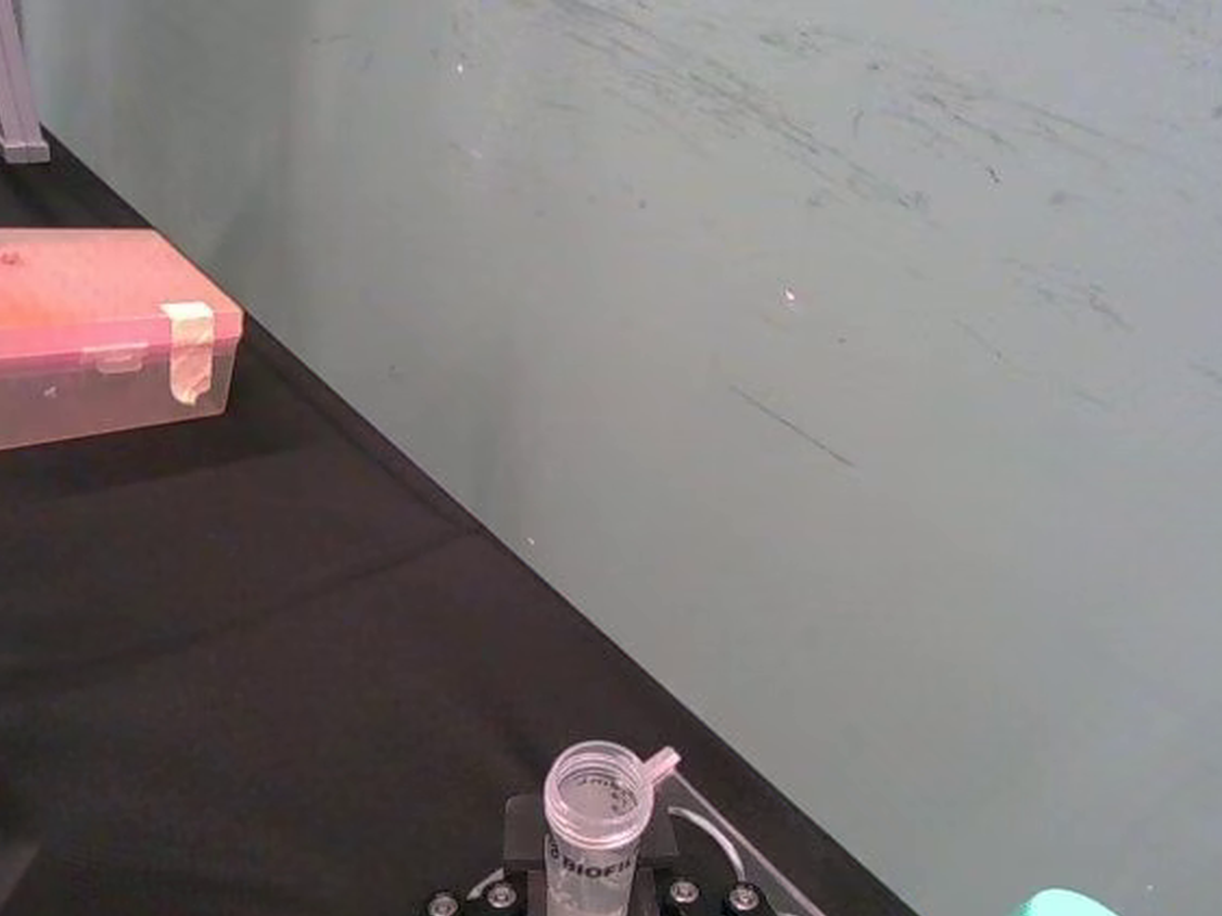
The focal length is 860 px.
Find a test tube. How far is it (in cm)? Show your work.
Location: (597, 793)
Edges: (548, 868), (632, 868)
Size in the image = 632 − 548 = 84 px
Real size ≈ 1.4 cm
Depth = focal length × real size ÷ size in the image = 860 × 1.4 ÷ 84 = 14.3 cm
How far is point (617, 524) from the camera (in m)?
0.82
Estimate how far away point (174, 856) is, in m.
0.24
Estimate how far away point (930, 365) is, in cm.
59.4
